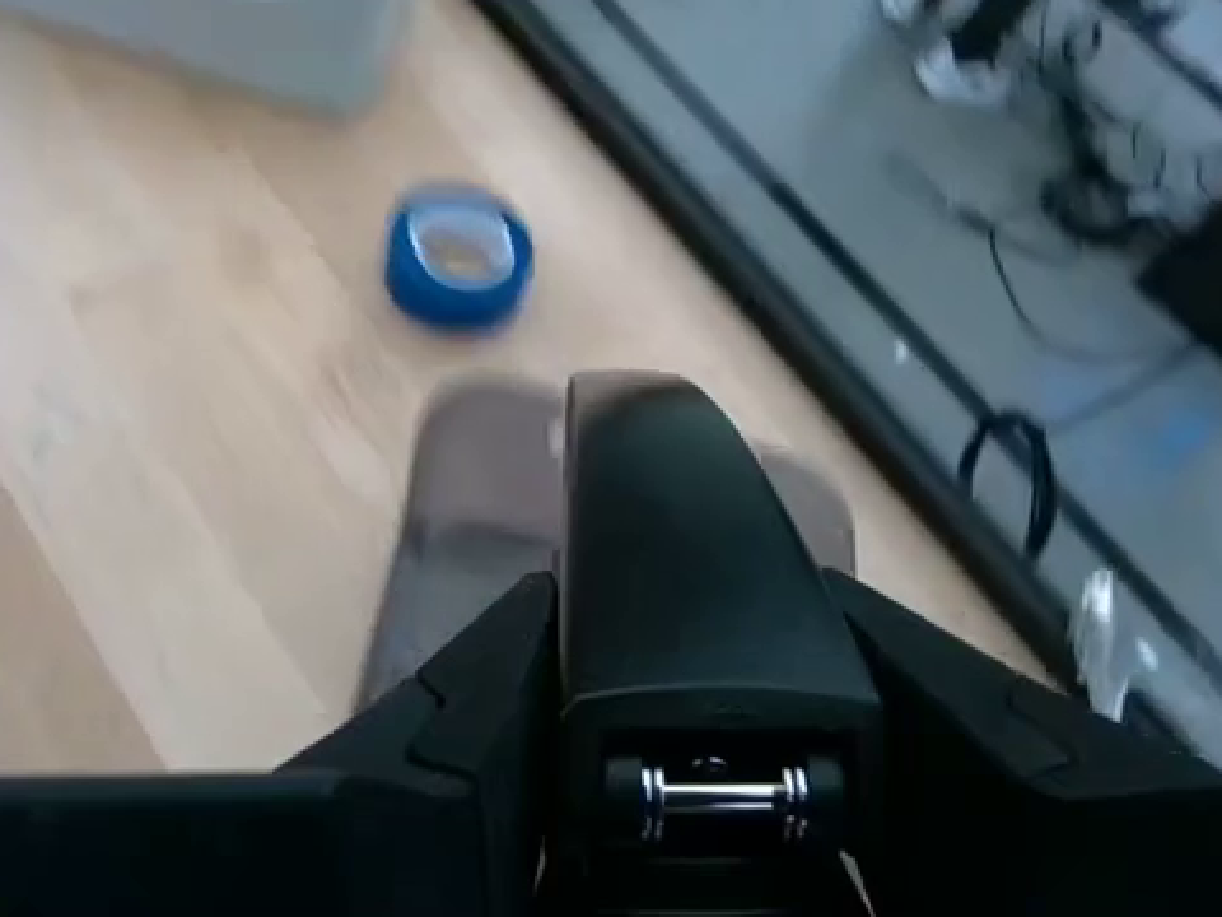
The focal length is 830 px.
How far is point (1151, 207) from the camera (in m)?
2.08
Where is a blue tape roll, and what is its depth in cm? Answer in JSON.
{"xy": [459, 240], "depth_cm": 35.4}
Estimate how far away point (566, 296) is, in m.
0.37
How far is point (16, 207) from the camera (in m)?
0.31
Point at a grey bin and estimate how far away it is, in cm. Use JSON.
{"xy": [301, 49], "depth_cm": 34.8}
